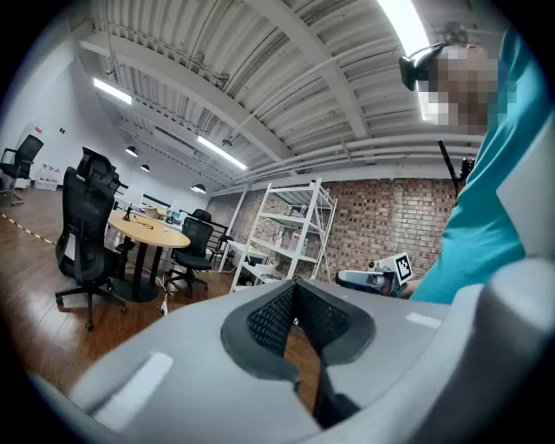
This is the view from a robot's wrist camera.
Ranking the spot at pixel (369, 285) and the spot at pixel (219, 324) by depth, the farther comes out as the spot at pixel (369, 285).
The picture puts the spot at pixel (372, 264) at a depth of 0.303 meters.
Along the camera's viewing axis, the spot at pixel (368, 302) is 0.062 meters out.
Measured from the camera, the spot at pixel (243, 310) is 0.063 meters away.
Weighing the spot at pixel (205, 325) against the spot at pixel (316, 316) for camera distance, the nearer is the spot at pixel (205, 325).
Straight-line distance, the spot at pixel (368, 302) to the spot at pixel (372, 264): 0.326 meters.
